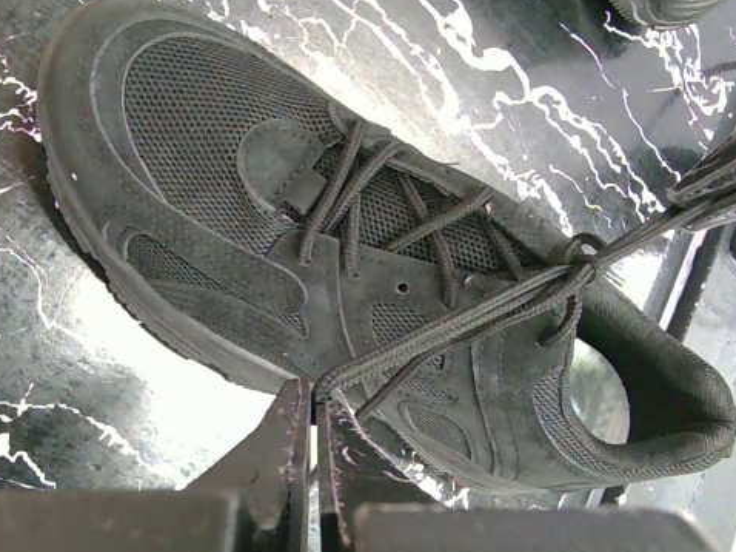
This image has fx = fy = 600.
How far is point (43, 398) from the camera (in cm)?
21.5
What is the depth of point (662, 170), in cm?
38.4
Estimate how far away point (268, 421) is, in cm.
11.5
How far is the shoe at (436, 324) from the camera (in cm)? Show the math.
True size ≈ 24.9 cm
Opposite edges: (38, 96), (691, 471)
Apparent size = √((691 − 38)² + (471 − 96)²) = 753 px
Depth = focal length × true size ÷ apparent size = 600 × 24.9 ÷ 753 = 19.8 cm
